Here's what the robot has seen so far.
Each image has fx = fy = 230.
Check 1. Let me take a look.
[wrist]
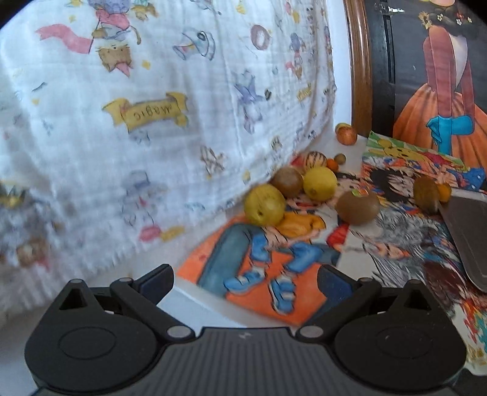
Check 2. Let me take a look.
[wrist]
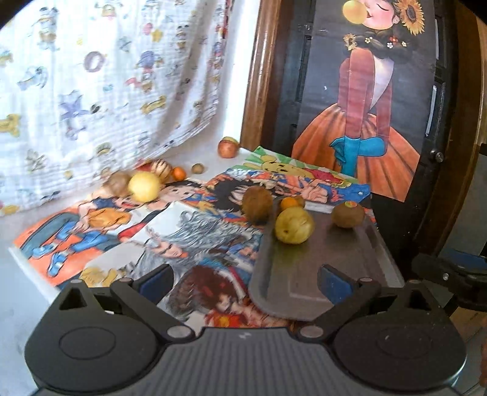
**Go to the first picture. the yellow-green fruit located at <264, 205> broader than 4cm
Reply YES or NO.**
YES

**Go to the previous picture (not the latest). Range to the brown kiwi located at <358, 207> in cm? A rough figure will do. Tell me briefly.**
It's about 26cm away.

